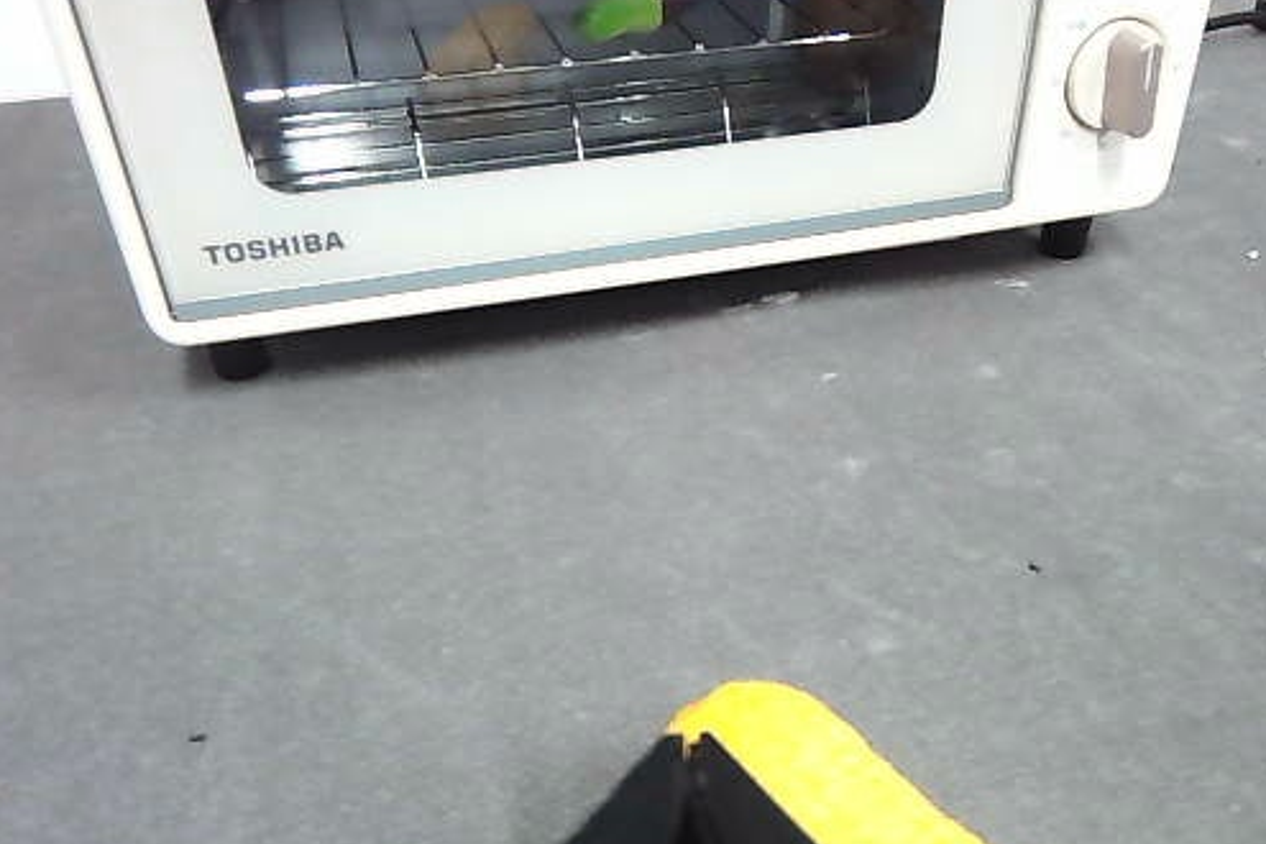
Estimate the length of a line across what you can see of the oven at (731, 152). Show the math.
True size ≈ 35.8 cm
Edge pixels: (88, 152), (1175, 152)
Size in pixels = 1175 - 88 = 1087 px
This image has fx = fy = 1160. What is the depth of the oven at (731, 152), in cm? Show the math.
Depth = focal length × true size / size in pixels = 1160 × 35.8 / 1087 = 38.2 cm
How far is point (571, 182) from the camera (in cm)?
37.7
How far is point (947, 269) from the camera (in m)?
0.46
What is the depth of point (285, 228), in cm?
35.9
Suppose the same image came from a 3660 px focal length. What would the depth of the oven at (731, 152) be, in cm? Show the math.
Depth = focal length × true size / size in pixels = 3660 × 35.8 / 1087 = 120.5 cm
